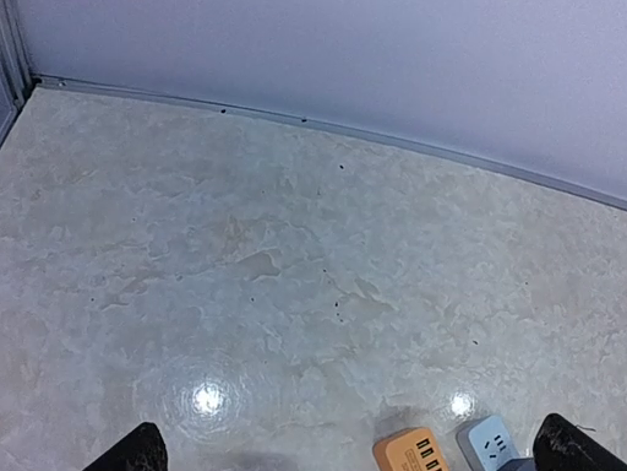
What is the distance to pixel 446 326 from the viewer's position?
441mm

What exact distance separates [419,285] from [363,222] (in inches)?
3.67

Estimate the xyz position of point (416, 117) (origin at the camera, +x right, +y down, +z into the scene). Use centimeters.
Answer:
(13.5, -15.6, 54.5)

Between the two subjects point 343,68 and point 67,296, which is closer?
point 67,296

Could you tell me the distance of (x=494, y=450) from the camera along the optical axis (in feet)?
1.172

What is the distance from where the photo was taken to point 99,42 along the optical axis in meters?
0.448

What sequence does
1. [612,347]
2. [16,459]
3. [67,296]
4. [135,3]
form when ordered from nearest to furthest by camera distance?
[16,459]
[67,296]
[135,3]
[612,347]

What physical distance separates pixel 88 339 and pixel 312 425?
0.218 metres

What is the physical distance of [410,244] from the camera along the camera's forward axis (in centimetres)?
48.1

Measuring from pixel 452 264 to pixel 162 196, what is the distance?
0.331 m

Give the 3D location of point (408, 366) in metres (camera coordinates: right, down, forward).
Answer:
(0.094, 0.130, 0.412)

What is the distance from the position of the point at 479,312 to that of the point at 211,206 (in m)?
0.317

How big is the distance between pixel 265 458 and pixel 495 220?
400 millimetres

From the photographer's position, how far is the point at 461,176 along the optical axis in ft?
1.816

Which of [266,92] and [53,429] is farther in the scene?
[266,92]

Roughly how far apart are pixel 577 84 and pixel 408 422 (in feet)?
1.496

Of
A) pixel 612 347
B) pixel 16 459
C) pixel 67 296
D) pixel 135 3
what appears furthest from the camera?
pixel 612 347

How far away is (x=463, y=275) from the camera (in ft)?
1.567

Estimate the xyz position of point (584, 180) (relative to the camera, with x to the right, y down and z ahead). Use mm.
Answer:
(459, -93, 631)

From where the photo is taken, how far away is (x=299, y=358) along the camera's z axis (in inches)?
15.43

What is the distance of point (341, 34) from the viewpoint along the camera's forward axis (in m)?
0.443

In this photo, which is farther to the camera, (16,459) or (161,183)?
(161,183)

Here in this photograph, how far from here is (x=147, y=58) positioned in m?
0.474
